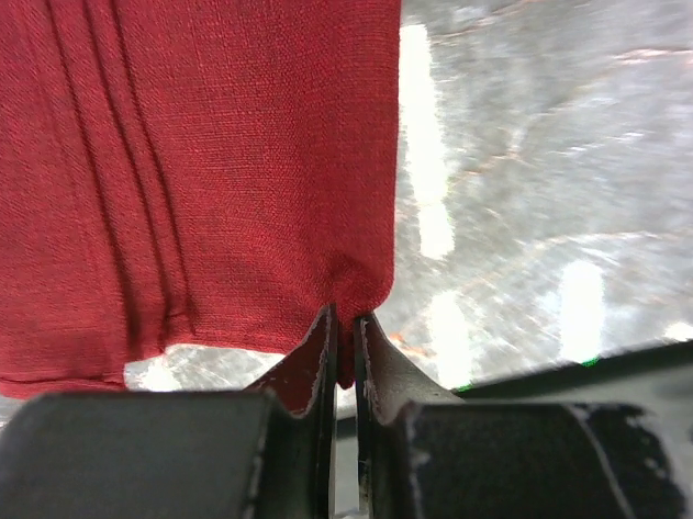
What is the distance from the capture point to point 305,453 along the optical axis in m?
0.051

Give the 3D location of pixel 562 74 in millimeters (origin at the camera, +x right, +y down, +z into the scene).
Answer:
(76, -65, 149)

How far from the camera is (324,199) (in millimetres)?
156

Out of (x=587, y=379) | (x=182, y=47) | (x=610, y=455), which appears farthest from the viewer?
(x=587, y=379)

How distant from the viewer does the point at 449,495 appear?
2.9 centimetres

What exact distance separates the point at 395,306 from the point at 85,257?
0.416 ft

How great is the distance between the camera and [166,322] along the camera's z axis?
181 millimetres

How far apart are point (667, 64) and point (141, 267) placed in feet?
0.678

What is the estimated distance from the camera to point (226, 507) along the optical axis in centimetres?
2.9

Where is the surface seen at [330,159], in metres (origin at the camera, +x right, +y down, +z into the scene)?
(-0.006, -0.035, 0.150)

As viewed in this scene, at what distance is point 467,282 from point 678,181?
94 millimetres

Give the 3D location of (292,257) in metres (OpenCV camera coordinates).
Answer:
(-0.020, -0.001, 0.165)

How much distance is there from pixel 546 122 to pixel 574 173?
26 mm

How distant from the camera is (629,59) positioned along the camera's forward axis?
148mm

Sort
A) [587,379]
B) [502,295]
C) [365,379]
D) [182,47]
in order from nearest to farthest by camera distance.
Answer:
[365,379] → [182,47] → [502,295] → [587,379]

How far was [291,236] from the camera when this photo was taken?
16.1 centimetres

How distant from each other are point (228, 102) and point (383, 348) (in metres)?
0.095

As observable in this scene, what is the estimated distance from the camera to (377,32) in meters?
0.134

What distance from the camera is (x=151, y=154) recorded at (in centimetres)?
15.0

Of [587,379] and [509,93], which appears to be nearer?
[509,93]

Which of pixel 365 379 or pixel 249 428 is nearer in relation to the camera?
pixel 249 428

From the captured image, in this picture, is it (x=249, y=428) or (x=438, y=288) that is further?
(x=438, y=288)

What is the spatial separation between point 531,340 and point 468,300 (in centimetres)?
4.4
